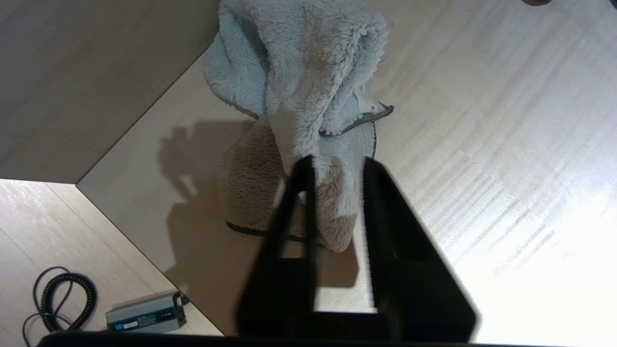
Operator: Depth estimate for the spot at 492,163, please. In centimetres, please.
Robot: 21.5 centimetres.
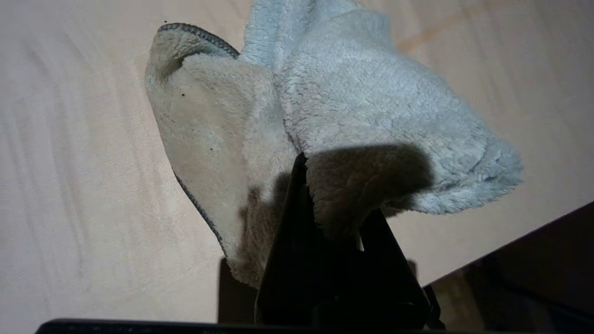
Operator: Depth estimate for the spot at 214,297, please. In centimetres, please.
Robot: 17.9 centimetres.
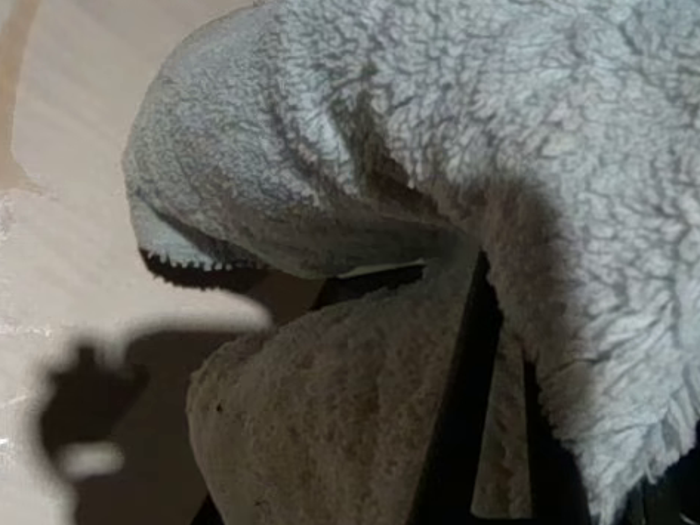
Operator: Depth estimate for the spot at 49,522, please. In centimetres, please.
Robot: 33.8 centimetres.
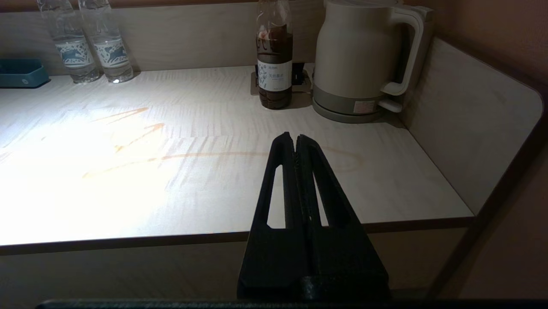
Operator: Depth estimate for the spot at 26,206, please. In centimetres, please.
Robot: 36.4 centimetres.
